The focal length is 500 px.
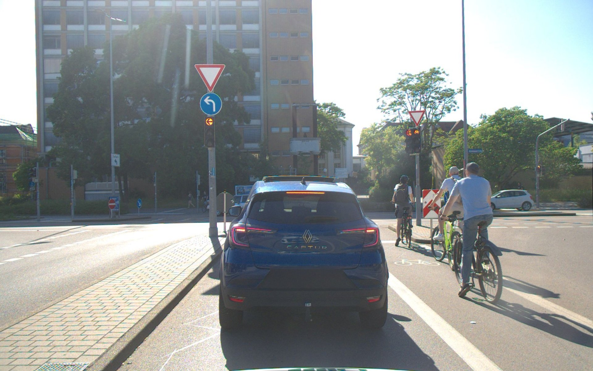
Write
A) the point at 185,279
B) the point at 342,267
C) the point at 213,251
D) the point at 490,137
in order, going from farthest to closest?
the point at 490,137 → the point at 213,251 → the point at 185,279 → the point at 342,267

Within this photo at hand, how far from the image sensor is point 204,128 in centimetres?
5500

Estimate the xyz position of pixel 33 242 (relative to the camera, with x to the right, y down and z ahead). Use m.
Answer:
(-8.21, 1.76, 15.29)

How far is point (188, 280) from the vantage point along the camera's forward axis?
739 centimetres

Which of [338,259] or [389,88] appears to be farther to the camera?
[389,88]

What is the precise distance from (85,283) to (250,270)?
167 inches

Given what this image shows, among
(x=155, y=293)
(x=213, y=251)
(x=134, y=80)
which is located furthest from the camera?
(x=134, y=80)

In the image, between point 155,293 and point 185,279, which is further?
point 185,279

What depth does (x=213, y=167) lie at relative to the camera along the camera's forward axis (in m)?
53.4

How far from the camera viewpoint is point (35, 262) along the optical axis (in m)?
10.6

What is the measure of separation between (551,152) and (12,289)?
1937 inches

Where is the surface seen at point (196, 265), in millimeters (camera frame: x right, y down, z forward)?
(-1834, 1386, 8731)

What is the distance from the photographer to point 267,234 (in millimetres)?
4862

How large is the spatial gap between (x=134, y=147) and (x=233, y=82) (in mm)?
12805

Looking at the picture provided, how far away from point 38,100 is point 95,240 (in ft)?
239

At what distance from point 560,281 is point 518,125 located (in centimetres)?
4341

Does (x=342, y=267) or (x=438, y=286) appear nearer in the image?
(x=342, y=267)

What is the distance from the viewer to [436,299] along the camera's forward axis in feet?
22.5

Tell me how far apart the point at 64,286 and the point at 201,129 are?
4727cm

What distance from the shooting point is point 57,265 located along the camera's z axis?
9899mm

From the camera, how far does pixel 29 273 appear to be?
9.10 metres

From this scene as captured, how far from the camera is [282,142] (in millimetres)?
79575

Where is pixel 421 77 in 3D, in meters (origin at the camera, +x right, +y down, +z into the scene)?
(16.28, -13.53, 67.40)
